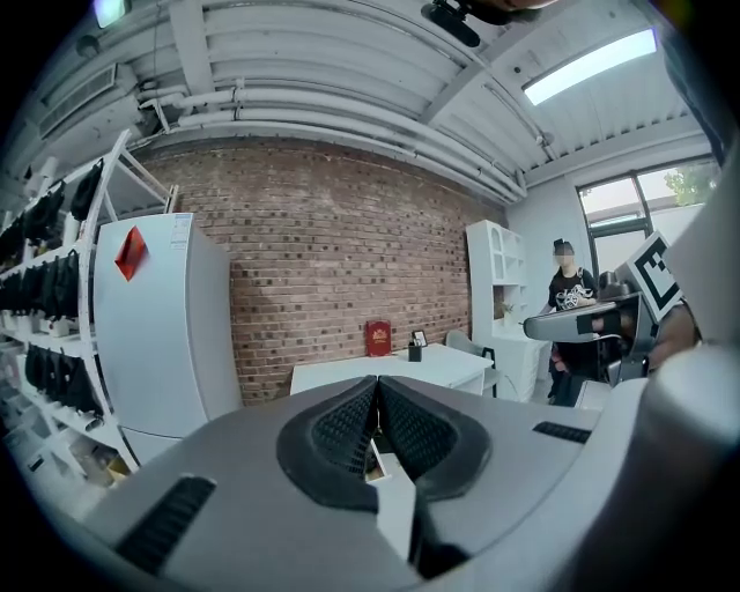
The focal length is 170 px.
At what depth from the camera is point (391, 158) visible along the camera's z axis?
4.609ft

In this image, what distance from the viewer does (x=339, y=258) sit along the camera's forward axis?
48.45 inches

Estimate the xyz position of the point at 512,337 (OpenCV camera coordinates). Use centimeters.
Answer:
(131.8, 35.4, 132.9)

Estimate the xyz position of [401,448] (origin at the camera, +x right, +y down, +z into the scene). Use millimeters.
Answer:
(18, 85, 80)

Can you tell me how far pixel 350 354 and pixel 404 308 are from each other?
572 mm

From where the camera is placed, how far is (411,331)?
4.827ft

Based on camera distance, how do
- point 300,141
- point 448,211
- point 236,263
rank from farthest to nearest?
1. point 448,211
2. point 300,141
3. point 236,263

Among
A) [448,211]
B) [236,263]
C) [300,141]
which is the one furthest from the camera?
[448,211]

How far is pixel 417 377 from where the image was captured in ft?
3.007

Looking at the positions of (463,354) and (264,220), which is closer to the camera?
(264,220)

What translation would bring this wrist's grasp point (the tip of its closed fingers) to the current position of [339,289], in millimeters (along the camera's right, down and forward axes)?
(-224, -118, 1122)

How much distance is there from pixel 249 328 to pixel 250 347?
0.124m

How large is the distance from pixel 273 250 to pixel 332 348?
79.2 centimetres

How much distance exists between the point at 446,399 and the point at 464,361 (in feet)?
3.995

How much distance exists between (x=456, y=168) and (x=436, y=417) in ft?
7.378

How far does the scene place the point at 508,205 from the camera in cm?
218.0

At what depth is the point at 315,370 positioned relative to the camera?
105.3 cm

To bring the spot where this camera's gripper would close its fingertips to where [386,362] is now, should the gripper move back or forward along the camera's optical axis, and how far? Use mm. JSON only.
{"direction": "forward", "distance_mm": 1052}

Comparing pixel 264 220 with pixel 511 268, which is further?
pixel 511 268

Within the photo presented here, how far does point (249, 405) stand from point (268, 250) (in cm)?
108.7

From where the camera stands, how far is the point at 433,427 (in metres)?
0.065

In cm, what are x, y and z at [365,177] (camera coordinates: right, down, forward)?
(-3.1, -102.7, 130.5)

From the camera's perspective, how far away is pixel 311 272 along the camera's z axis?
1.157 m

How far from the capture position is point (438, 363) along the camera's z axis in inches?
42.21

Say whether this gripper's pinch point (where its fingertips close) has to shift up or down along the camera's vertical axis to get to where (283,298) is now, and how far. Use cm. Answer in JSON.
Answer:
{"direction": "up", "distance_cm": 5.2}

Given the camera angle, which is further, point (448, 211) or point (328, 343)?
point (448, 211)

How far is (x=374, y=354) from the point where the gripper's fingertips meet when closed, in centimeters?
121.9
